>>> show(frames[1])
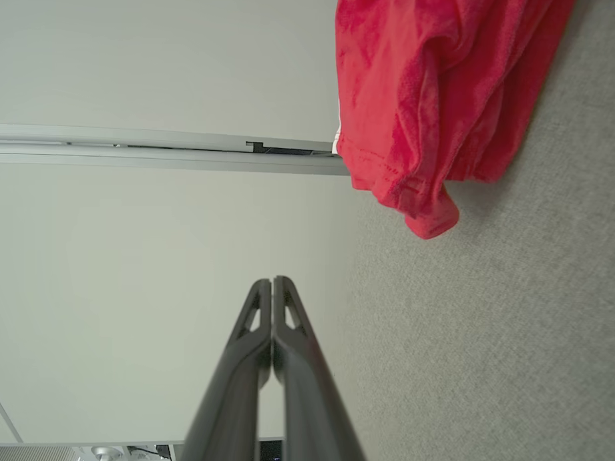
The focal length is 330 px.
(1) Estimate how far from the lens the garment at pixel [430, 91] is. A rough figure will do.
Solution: 162 mm
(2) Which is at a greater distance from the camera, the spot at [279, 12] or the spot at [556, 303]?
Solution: the spot at [279, 12]
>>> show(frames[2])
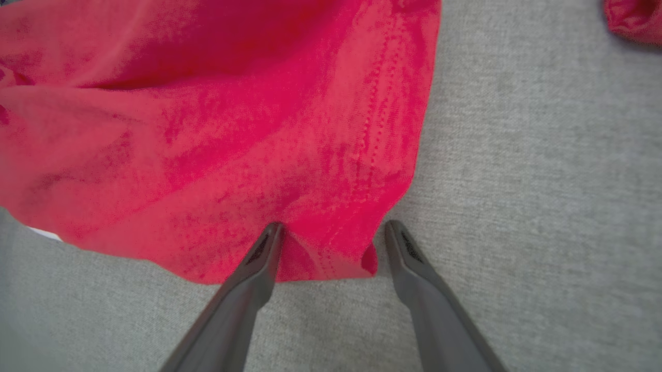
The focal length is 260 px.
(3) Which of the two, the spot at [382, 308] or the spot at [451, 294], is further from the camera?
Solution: the spot at [382, 308]
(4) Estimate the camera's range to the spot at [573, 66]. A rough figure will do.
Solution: 95 mm
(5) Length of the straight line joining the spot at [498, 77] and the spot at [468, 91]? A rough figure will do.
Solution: 13 mm
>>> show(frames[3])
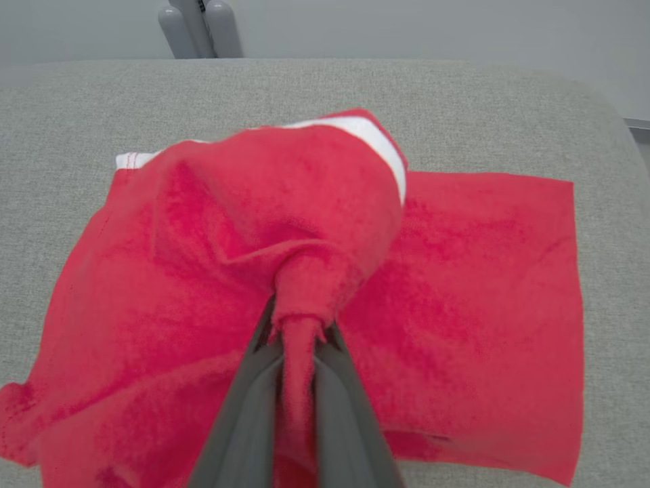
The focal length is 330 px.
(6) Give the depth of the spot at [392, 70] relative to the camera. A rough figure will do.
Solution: 289 mm
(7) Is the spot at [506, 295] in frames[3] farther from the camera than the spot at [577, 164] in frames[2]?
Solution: yes
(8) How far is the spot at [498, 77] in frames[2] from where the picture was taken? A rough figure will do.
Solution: 106 mm
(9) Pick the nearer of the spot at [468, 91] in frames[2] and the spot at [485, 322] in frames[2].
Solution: the spot at [485, 322] in frames[2]
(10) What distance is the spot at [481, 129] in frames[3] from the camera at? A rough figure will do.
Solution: 248 mm
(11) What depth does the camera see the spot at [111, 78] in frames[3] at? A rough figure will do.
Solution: 283 mm
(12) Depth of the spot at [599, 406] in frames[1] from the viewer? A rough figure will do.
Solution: 139 mm
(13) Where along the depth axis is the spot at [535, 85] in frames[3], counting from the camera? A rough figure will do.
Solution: 266 mm
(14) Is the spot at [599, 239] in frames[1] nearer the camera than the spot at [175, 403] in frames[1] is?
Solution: yes
